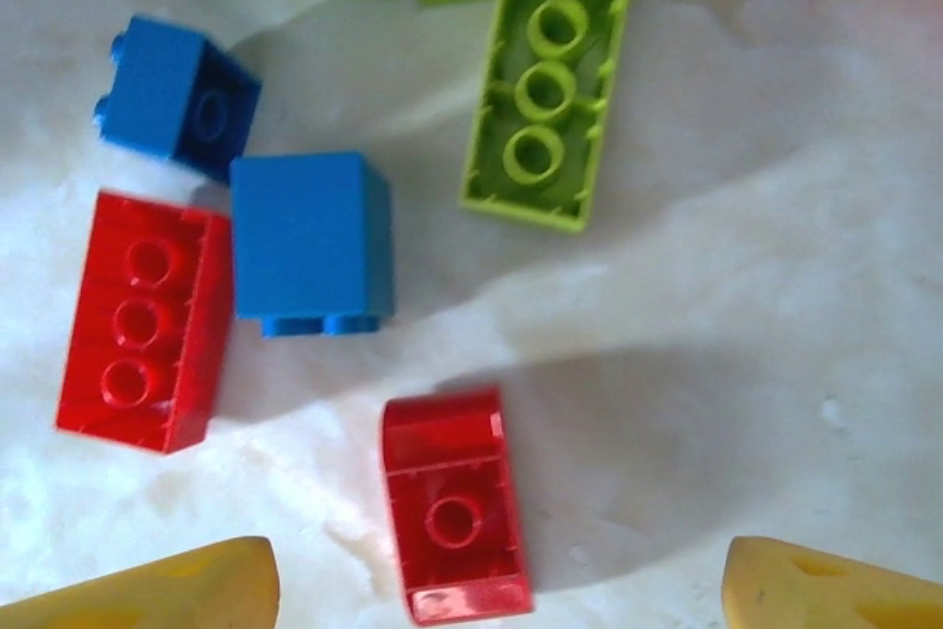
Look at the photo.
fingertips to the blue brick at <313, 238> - 44 mm left, 31 mm up and 72 mm forward
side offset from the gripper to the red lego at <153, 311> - 90 mm left
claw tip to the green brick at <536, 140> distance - 105 mm
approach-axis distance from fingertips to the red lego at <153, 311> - 77 mm
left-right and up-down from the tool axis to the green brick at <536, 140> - 10 mm right and 50 mm up
